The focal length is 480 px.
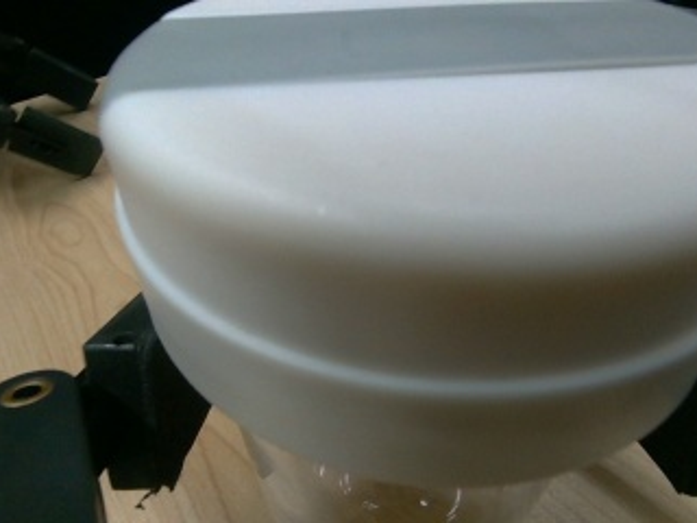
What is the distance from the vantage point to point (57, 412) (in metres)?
0.059

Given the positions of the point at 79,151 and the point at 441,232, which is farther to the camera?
the point at 79,151

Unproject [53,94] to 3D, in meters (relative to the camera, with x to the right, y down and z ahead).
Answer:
(-0.194, -0.110, 0.311)

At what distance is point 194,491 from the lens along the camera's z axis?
0.135m

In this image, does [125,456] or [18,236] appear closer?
[125,456]

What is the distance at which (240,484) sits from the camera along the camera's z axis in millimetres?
135

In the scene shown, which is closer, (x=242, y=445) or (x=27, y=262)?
(x=242, y=445)

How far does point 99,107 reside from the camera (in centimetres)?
33.1

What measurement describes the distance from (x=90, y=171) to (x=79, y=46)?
201 mm

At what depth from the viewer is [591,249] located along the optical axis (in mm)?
38

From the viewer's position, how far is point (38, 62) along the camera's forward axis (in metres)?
0.295

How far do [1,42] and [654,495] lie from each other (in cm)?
37.7

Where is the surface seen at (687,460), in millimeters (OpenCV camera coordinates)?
(50, 29, 69)

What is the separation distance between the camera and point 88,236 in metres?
0.223

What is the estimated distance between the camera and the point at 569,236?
0.125 ft

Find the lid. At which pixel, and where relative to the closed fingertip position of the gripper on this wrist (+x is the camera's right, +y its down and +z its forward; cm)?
(447, 251), offset (-0.2, -0.7, -7.4)

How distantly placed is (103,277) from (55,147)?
0.085 meters

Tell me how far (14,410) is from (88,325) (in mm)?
138
